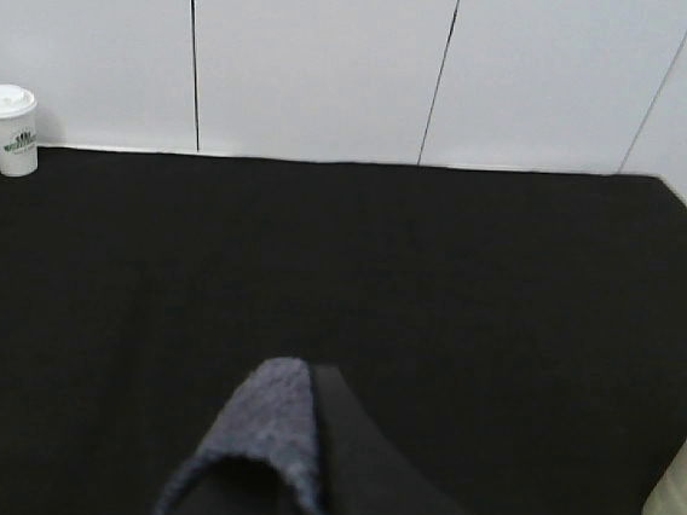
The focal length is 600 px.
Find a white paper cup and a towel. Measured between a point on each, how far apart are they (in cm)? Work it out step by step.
White paper cup: at (9, 128), depth ≈ 90.7 cm
Towel: at (270, 427), depth ≈ 9.2 cm
Offset across the image ≈ 48.2 cm
Depth offset = 90.7 − 9.2 = 81.5 cm
Total distance = √(offset across the image² + depth offset²) = √(48.2² + 81.5²) = 94.7 cm
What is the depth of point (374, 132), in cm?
106.9
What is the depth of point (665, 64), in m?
1.03
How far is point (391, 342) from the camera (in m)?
0.73
